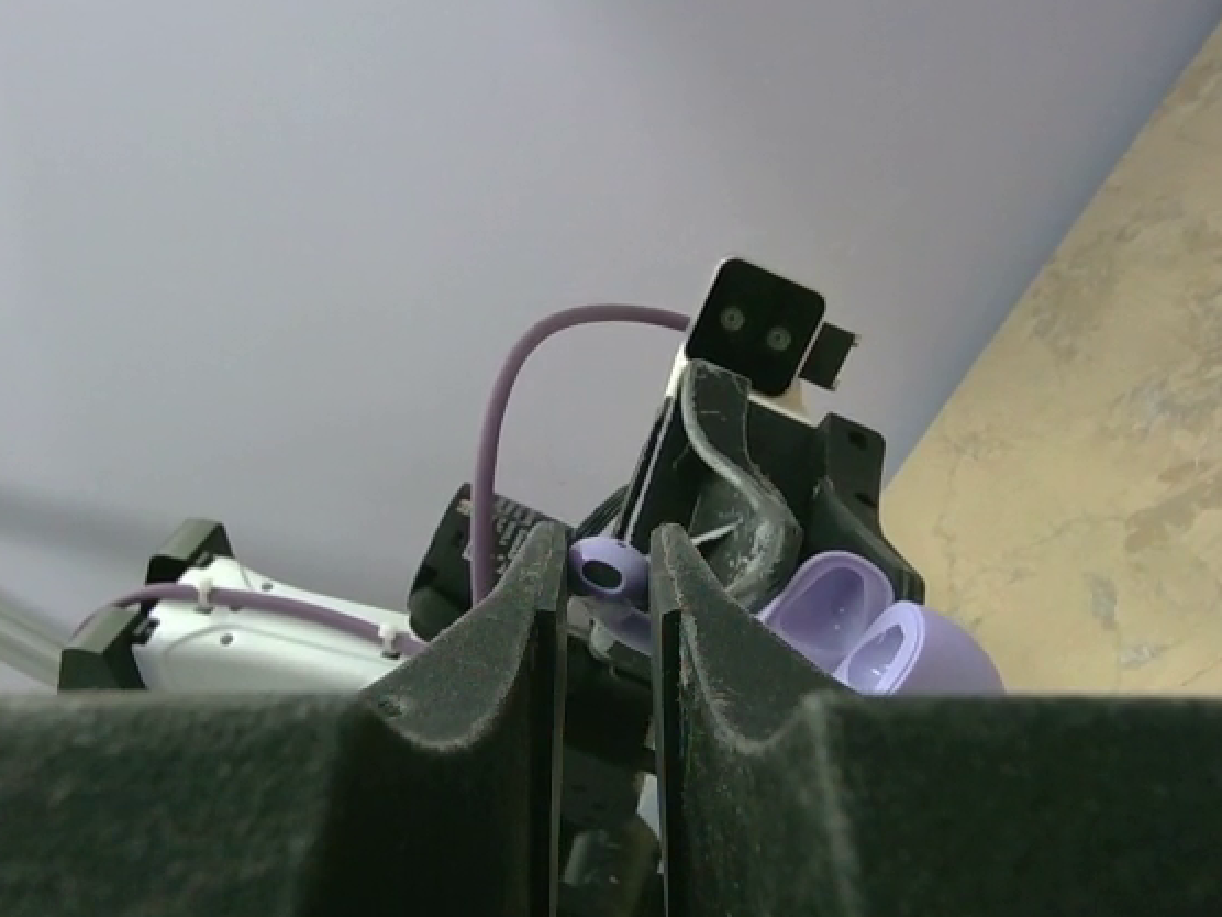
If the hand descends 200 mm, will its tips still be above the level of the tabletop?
Yes.
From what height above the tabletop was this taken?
It's 295 mm up.
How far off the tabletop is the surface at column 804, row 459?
Its height is 204 mm.
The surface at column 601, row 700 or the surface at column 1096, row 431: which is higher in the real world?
It's the surface at column 601, row 700.
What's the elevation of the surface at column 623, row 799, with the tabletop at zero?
Its height is 170 mm.
